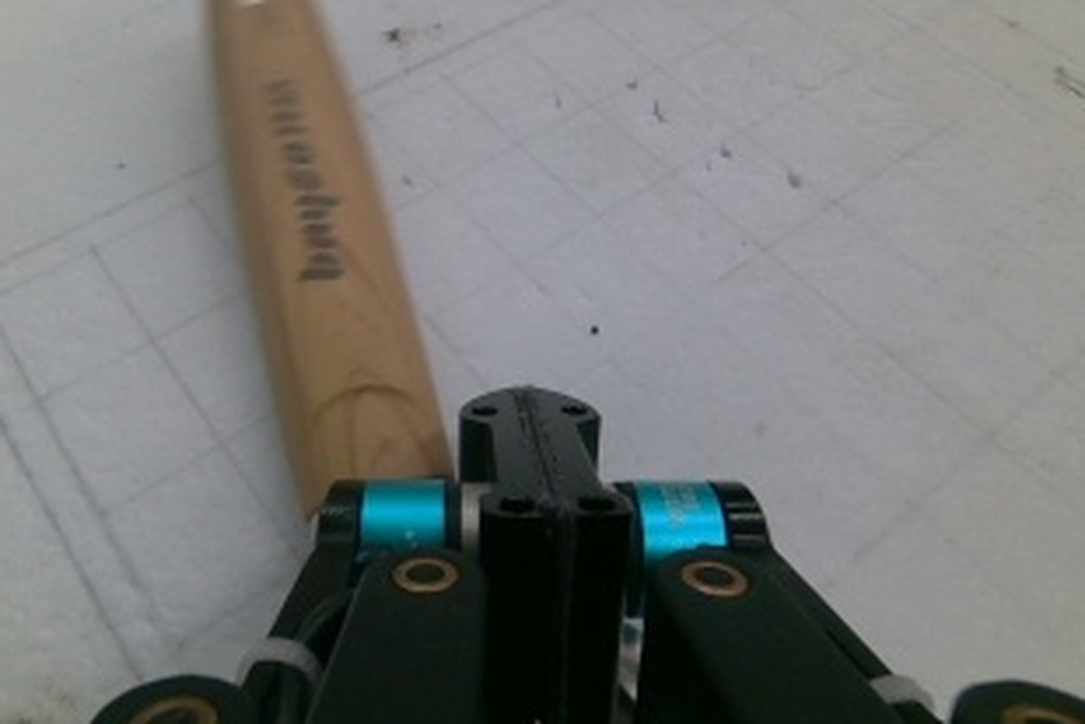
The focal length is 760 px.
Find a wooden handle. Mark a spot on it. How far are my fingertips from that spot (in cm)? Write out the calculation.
Where the fingertips would meet: at (513, 469), depth: about 11.4 cm
Wooden handle: at (348, 358), depth: about 9.9 cm
Forward = object depth - fingertip depth = 9.9 - 11.4 = -1.5 cm
Right of the fingertips: about -2.3 cm
Down from the fingertips: about -1.5 cm
Total distance = sqrt(forward^2 + right^2 + down^2) = sqrt((-1.5)^2 + (-2.3)^2 + (-1.5)^2) = 3.1 cm
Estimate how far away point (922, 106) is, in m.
0.162
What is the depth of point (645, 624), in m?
0.072
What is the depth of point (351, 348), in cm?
10.0
